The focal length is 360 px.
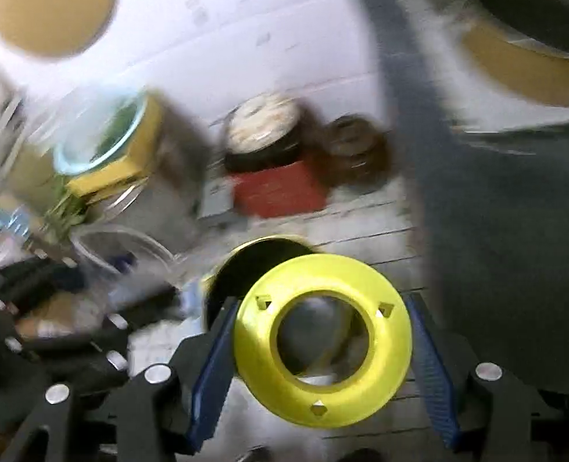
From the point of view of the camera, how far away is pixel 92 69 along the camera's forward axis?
925 mm

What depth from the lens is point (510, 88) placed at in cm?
27.1

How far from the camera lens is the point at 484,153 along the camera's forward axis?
24.5 centimetres

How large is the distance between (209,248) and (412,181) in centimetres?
100.3

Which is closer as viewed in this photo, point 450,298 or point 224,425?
point 450,298

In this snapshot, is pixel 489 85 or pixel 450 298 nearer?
pixel 450 298

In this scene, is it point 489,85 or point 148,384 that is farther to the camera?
point 489,85

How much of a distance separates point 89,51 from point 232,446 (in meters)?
1.239

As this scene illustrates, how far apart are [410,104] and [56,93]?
1.205 metres

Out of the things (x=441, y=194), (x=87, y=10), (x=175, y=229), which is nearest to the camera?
(x=441, y=194)

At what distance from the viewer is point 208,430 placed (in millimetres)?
75

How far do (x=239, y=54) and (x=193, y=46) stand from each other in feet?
0.447

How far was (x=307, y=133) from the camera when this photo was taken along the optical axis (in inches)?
39.04

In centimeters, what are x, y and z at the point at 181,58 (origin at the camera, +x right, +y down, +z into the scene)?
(-31.3, -49.6, 92.9)

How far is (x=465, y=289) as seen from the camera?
21.0 centimetres

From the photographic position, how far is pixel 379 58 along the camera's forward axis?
32.9cm

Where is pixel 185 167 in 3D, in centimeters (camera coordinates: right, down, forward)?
(-32.7, -20.3, 112.4)

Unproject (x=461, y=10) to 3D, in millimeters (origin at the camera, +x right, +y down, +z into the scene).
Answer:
(227, -293, 363)

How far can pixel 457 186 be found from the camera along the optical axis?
0.242 metres

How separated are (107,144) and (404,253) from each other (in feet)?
2.937

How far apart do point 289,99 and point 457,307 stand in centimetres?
89.0

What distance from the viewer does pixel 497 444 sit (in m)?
0.049

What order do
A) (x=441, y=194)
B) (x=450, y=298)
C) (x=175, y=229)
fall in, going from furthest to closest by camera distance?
(x=175, y=229) > (x=441, y=194) > (x=450, y=298)
